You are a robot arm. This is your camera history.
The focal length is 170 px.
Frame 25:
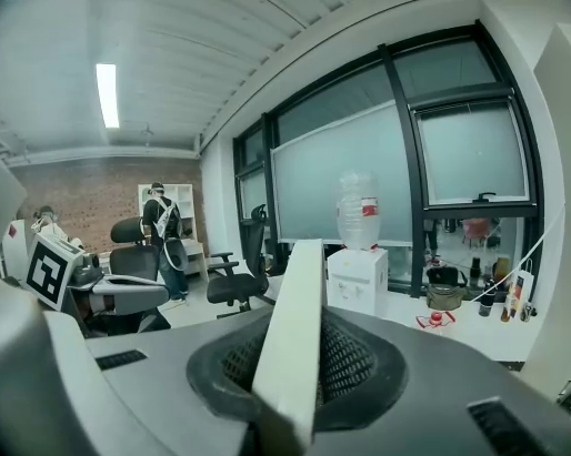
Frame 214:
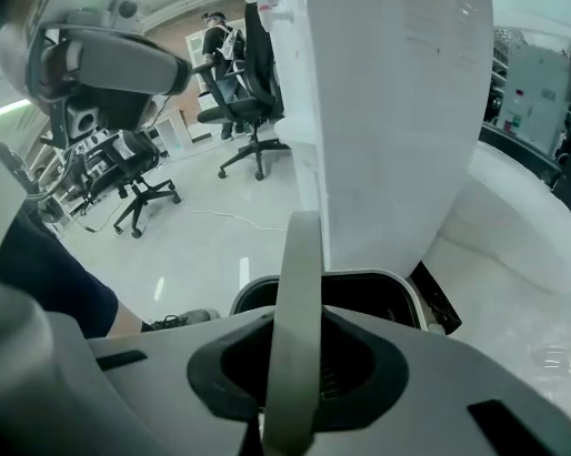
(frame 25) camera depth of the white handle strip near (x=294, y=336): 0.07 m
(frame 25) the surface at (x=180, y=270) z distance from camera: 2.33 m
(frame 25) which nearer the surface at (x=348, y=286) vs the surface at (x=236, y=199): The surface at (x=348, y=286)
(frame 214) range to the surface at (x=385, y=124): 0.14 m
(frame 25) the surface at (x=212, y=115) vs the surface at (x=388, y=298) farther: The surface at (x=212, y=115)
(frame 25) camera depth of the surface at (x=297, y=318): 0.08 m
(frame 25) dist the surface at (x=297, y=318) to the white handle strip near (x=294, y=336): 0.01 m
